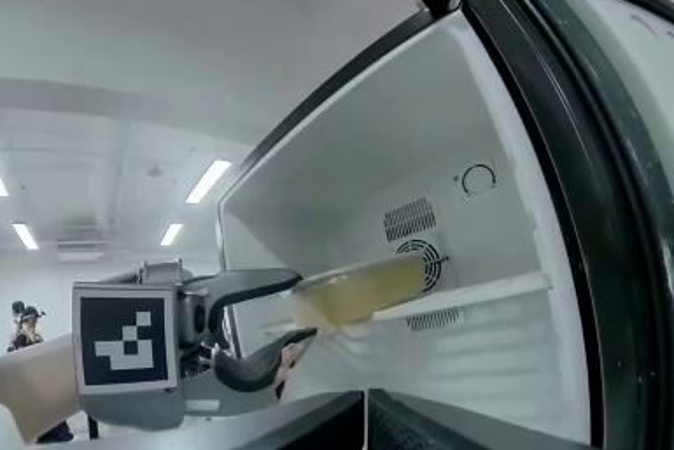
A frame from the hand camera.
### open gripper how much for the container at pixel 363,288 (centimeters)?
Best guess: 5.1 centimeters.

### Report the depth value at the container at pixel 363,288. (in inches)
About 9.5 inches from the camera.

